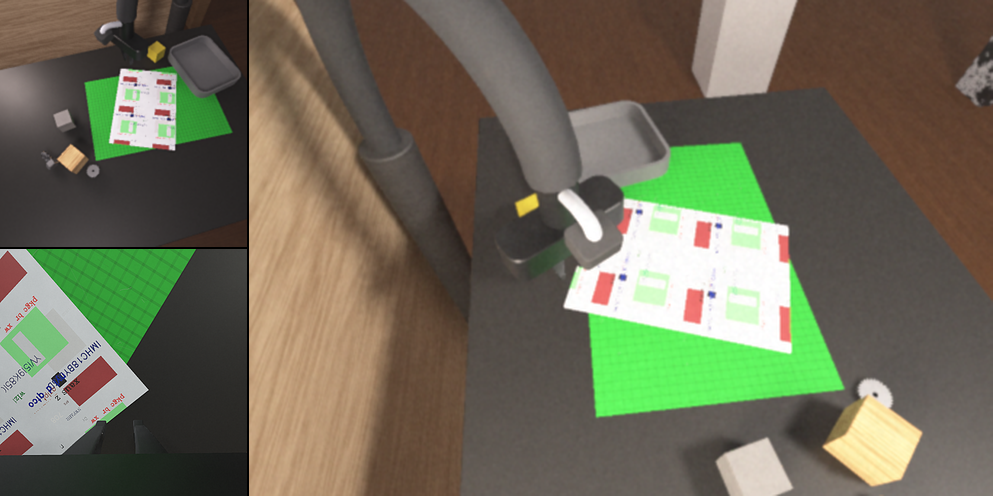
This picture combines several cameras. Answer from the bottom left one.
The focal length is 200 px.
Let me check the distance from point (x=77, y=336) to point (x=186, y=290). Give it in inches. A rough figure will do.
4 inches
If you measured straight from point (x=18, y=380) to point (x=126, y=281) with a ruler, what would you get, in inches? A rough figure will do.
6 inches
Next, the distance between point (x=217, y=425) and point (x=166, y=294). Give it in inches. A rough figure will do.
6 inches
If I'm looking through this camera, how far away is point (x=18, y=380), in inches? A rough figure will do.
8 inches
